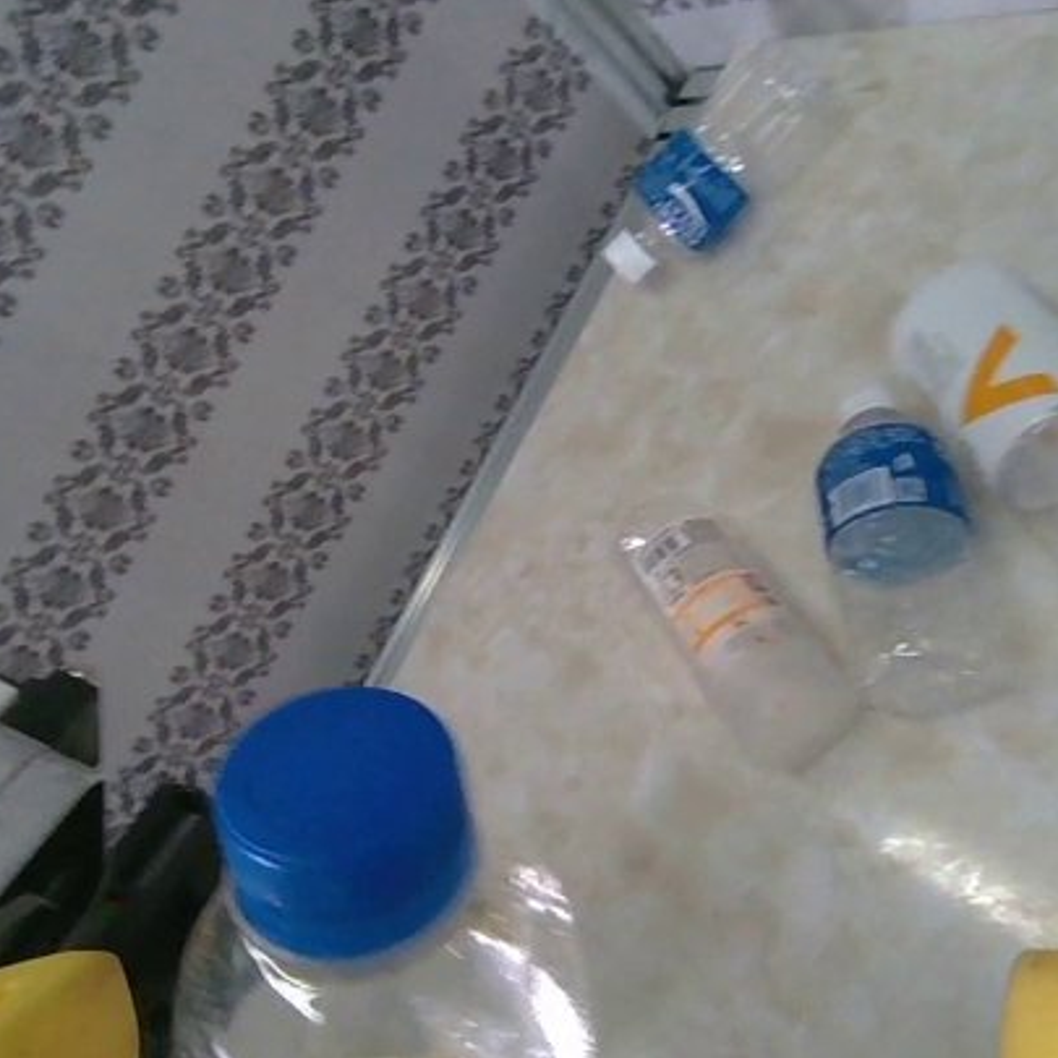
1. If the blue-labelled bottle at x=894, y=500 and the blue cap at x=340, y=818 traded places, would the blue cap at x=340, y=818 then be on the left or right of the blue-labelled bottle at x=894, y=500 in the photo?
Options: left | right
right
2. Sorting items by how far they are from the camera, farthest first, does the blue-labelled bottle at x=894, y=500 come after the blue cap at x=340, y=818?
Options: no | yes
no
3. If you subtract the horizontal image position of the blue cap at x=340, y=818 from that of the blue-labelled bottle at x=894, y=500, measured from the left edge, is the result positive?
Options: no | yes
yes
